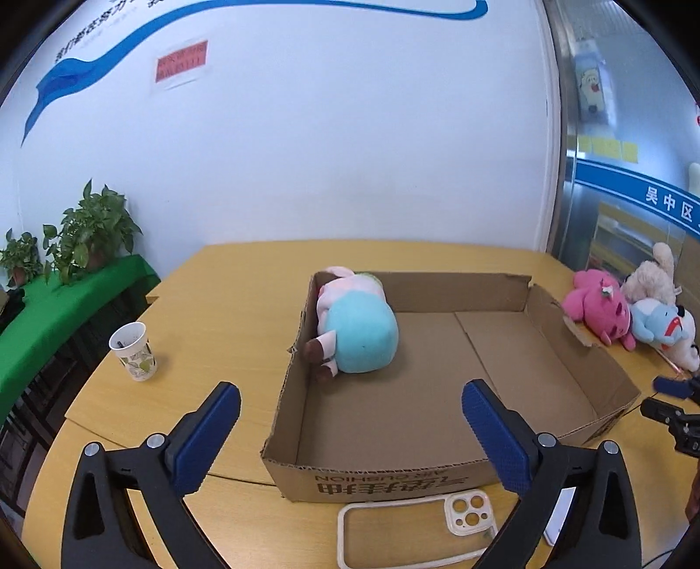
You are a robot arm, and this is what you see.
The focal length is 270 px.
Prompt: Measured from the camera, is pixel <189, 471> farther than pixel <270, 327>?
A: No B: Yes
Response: A

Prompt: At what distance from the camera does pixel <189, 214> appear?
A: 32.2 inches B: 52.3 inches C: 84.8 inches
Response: A

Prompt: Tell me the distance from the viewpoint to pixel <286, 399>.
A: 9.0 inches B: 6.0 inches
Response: A

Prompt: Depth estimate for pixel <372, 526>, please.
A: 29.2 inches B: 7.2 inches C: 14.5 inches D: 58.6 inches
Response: B

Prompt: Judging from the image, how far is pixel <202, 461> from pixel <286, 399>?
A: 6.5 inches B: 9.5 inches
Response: A

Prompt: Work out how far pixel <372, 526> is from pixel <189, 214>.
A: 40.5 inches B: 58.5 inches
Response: A

